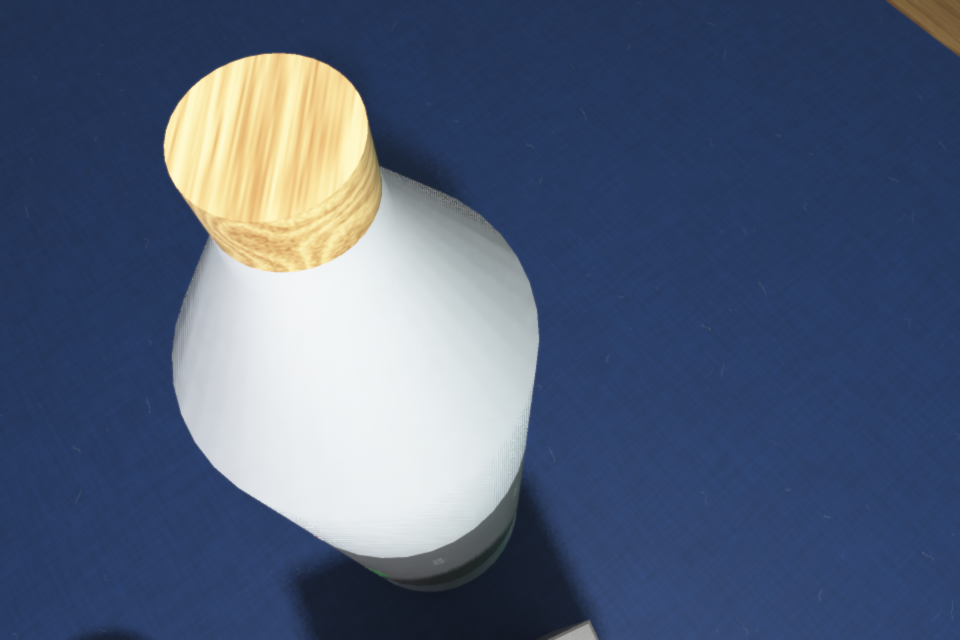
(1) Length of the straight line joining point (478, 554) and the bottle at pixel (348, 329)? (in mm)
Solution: 195 millimeters
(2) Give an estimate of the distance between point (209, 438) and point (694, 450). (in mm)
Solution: 297 millimeters
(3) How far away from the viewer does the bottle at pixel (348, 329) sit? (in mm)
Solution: 138 millimeters
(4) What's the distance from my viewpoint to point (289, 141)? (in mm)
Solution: 114 millimeters
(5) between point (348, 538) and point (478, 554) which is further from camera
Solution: point (478, 554)
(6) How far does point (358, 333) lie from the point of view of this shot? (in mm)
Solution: 139 millimeters
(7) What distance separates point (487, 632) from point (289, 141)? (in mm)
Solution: 318 millimeters
